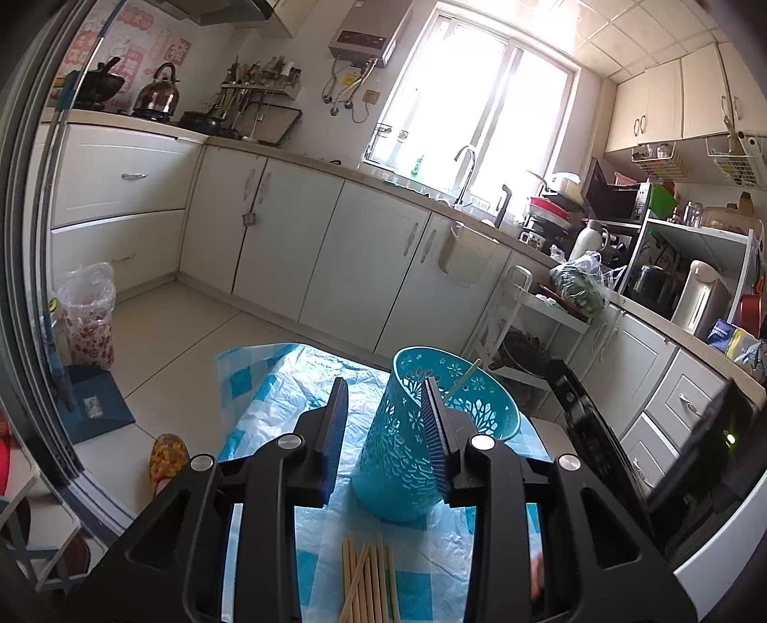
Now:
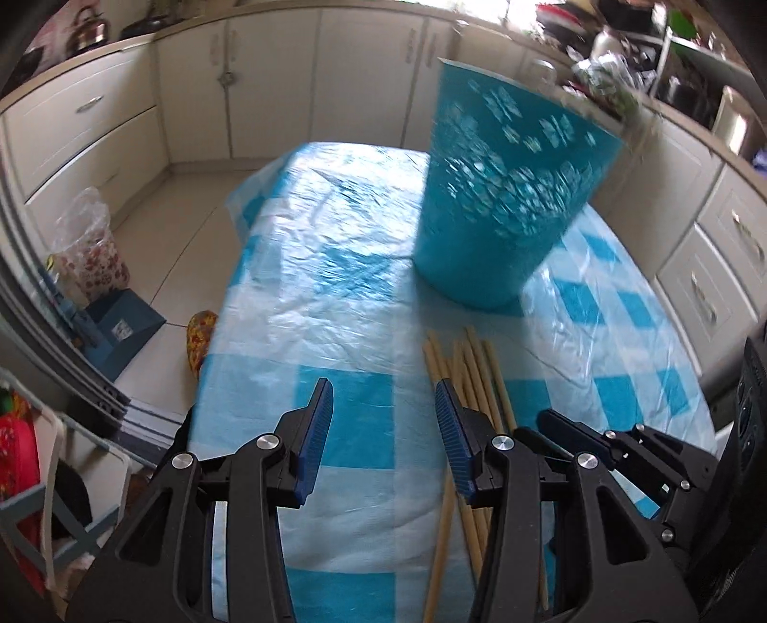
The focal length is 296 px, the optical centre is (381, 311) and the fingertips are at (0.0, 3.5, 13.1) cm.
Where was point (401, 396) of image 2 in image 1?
[321, 568]
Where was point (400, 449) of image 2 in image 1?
[314, 598]
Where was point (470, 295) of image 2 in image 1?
[385, 513]
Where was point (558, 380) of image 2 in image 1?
[442, 575]
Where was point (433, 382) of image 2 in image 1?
[344, 566]
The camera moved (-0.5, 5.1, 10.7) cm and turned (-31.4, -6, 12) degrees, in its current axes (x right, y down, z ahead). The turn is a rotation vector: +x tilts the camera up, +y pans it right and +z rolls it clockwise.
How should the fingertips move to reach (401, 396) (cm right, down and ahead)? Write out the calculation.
In image 1: (321, 568)
Lens distortion: too large to triangulate
Depth ≈ 16.2 cm
Right of the camera = (x - centre x) · depth / focal length = (401 - 381) · 16.2 / 296 = 1.1 cm
Down from the camera = (y - centre y) · depth / focal length = (396 - 311) · 16.2 / 296 = 4.7 cm
Offset = (right, down, depth) - fingertips = (1.1, 4.7, 16.2) - (0.0, 3.5, 13.1) = (1.1, 1.2, 3.1) cm
Between the fingers? no
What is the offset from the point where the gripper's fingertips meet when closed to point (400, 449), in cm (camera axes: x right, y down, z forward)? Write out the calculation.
In image 1: (314, 598)
Lens distortion: too large to triangulate
Depth ≈ 14.2 cm
Right of the camera ≈ 1.0 cm
Down from the camera ≈ 7.2 cm
Offset = (right, down, depth) - fingertips = (1.0, 7.2, 14.2) - (0.0, 3.5, 13.1) = (1.0, 3.7, 1.1) cm
Between the fingers? no
